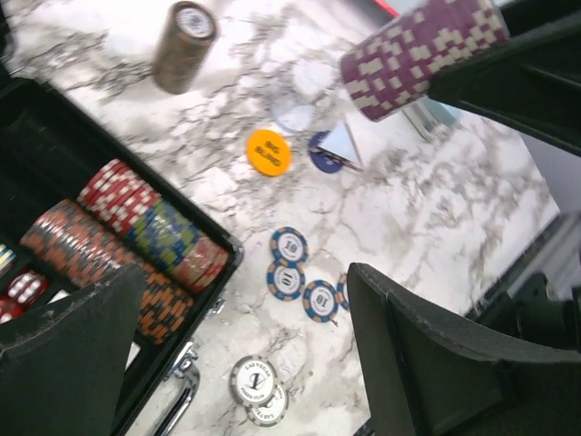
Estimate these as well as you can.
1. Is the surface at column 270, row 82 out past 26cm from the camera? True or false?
True.
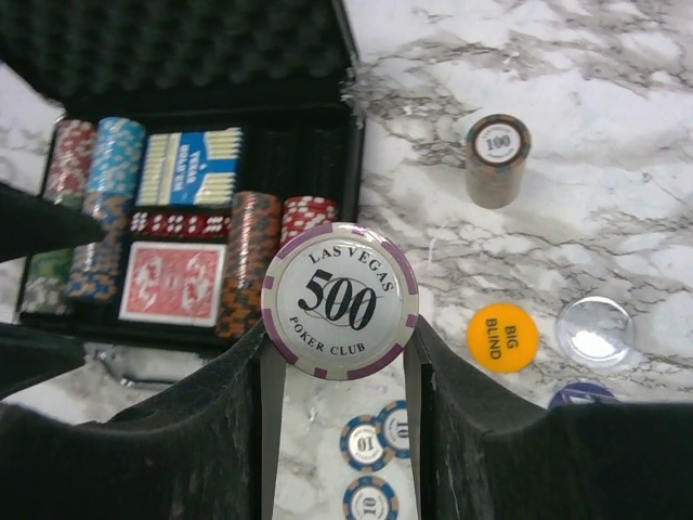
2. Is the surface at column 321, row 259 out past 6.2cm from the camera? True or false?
True.
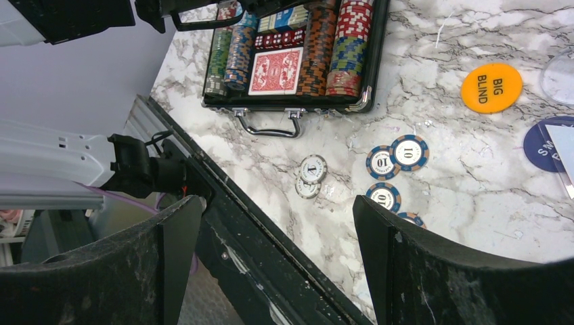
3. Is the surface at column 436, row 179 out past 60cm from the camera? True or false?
False.
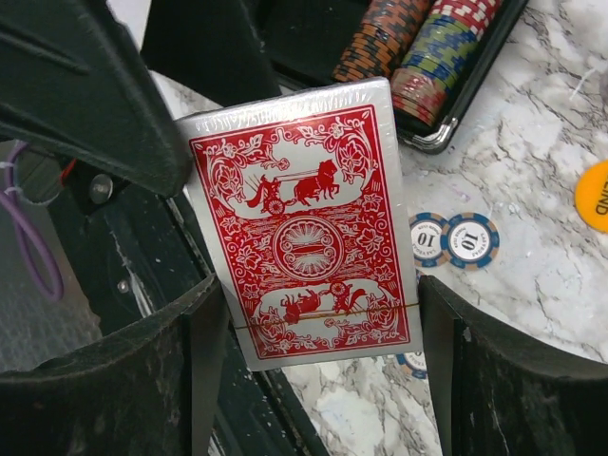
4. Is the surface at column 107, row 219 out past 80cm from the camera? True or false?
False.
